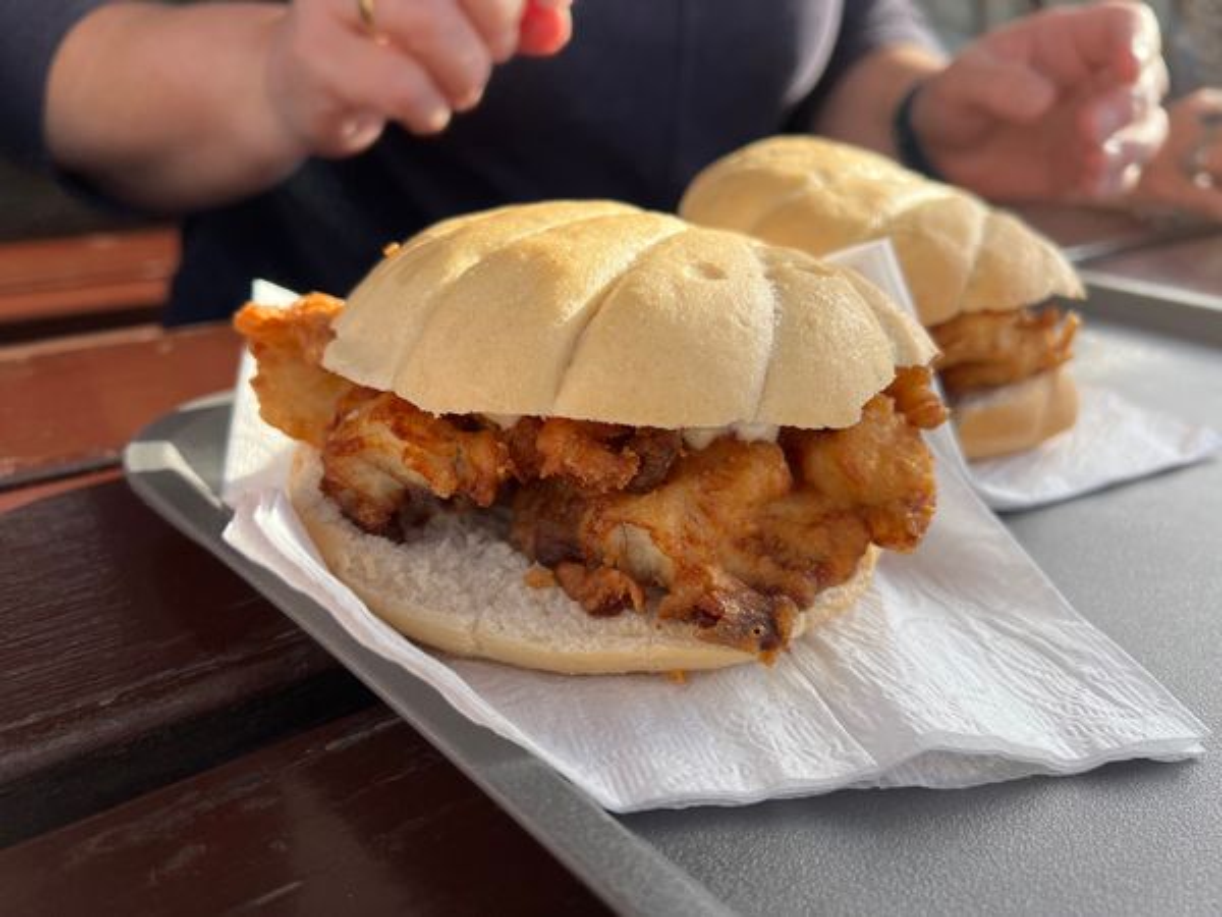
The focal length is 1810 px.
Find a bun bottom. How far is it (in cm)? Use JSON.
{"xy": [497, 598], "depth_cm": 32.4}
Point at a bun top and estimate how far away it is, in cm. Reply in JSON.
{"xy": [618, 325], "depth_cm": 31.5}
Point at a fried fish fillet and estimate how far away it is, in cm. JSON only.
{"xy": [622, 486], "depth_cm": 31.8}
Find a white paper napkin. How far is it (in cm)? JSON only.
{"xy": [821, 699], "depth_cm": 31.7}
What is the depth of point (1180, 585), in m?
0.365
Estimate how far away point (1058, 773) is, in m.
0.299
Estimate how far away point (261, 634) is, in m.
0.325
